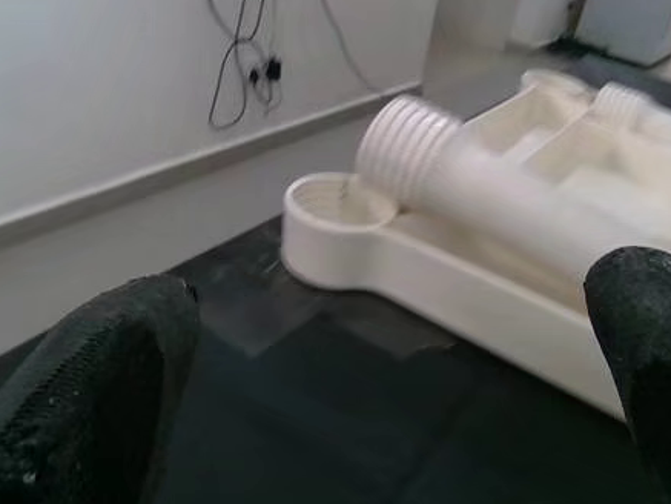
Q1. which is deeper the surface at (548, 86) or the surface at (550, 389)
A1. The surface at (548, 86).

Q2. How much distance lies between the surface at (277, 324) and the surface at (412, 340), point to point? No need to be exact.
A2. 2 inches.

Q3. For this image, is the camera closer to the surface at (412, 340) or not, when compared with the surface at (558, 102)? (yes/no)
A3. Yes.

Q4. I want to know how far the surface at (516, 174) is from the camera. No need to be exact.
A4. 9 inches.

